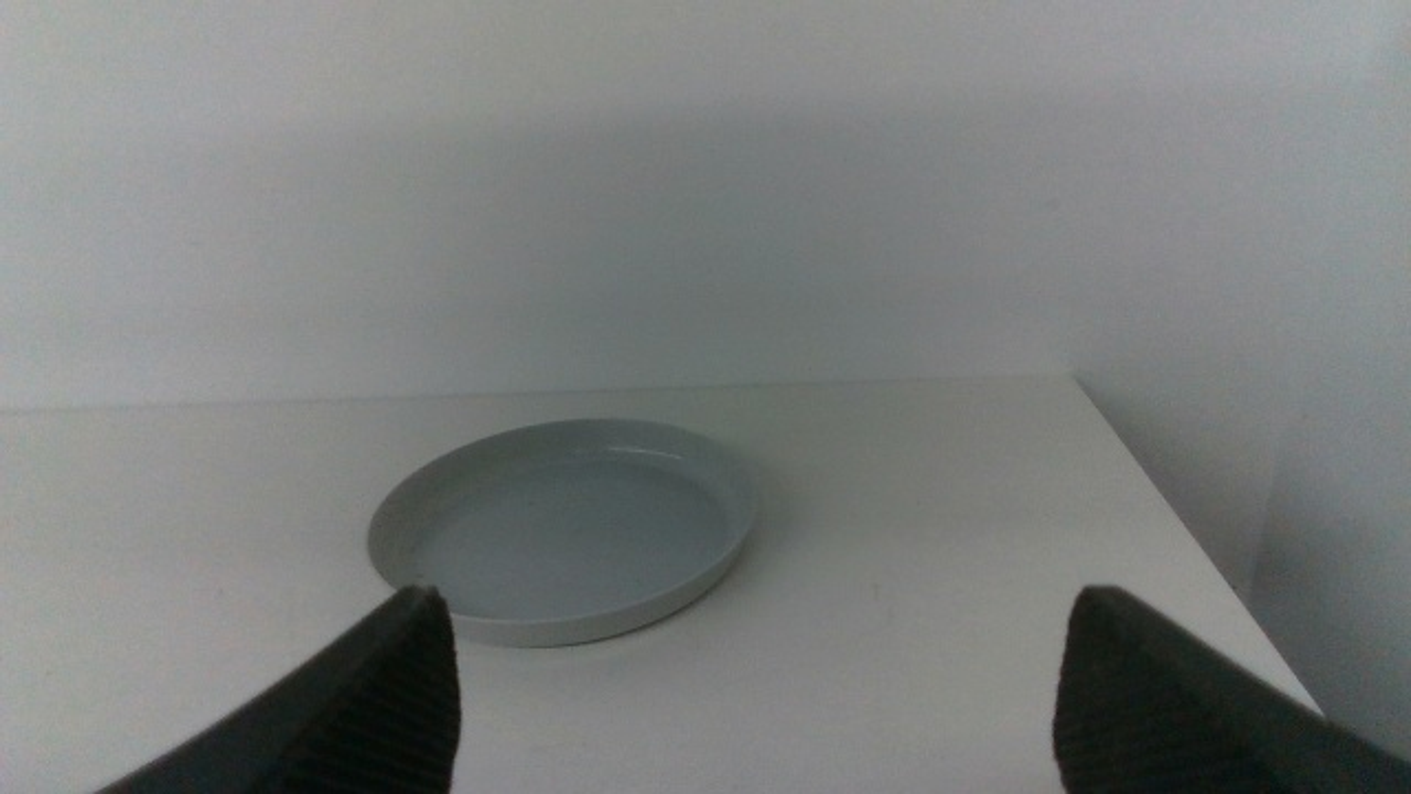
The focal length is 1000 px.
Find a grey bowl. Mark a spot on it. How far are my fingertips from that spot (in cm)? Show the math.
Where the fingertips would meet: at (761, 660), depth ~ 11.9 cm
Grey bowl: at (565, 530), depth ~ 49.4 cm
Forward = object depth - fingertip depth = 49.4 - 11.9 = 37.5 cm
Right of the fingertips ~ -7.6 cm
Down from the fingertips ~ 3.6 cm
Straight-line distance = sqrt(forward**2 + right**2 + down**2) = sqrt(37.5**2 + (-7.6)**2 + 3.6**2) = 38.4 cm
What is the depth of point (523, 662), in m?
0.406
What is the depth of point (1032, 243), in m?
0.619
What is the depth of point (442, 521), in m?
0.499
